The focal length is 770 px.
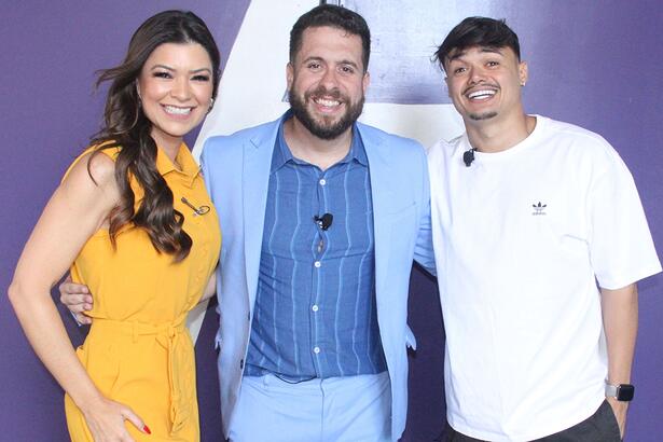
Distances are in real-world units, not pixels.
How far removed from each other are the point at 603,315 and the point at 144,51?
144cm

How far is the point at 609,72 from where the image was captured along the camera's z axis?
268cm

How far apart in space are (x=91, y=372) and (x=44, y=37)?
4.09ft

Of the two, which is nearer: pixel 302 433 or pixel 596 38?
pixel 302 433

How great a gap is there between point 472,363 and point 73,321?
137 cm

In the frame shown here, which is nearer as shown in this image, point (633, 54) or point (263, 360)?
point (263, 360)

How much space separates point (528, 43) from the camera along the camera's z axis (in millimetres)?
2678

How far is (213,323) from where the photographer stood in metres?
2.78

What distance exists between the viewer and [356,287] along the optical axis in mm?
2189

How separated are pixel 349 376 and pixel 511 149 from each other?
794 mm

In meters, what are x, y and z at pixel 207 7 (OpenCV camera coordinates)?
(-0.42, -0.73, 2.63)

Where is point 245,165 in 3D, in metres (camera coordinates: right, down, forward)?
(-0.25, -0.16, 2.20)

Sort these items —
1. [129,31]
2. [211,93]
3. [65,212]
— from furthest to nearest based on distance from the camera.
[129,31]
[211,93]
[65,212]

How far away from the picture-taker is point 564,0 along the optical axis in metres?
2.67

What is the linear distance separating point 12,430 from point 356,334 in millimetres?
1288

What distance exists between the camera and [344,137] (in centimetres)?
226

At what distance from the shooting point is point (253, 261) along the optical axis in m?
2.12

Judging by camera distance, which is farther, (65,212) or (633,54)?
(633,54)

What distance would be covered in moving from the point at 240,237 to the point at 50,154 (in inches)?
33.5

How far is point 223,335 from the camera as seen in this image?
2248mm

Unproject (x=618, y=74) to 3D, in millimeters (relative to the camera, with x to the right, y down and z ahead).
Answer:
(1000, -510, 2682)

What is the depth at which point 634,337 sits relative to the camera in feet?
7.11

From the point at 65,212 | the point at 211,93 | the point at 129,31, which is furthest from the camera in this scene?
the point at 129,31
